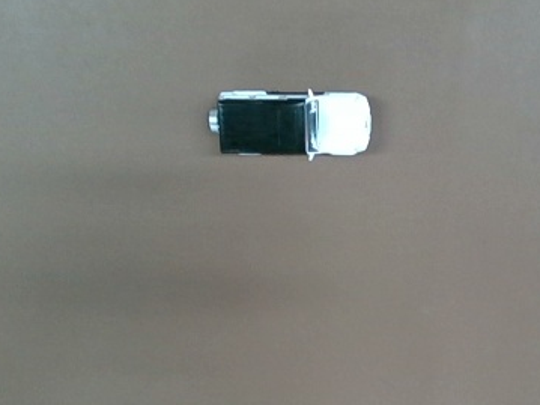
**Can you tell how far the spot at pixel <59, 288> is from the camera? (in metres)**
0.597 metres

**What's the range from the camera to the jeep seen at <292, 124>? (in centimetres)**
48.8 centimetres

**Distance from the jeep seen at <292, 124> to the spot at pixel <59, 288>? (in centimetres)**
29.0 centimetres

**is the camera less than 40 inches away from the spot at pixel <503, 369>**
Yes

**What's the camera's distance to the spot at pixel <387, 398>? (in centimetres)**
57.0 centimetres

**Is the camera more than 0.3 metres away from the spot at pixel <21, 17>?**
Yes

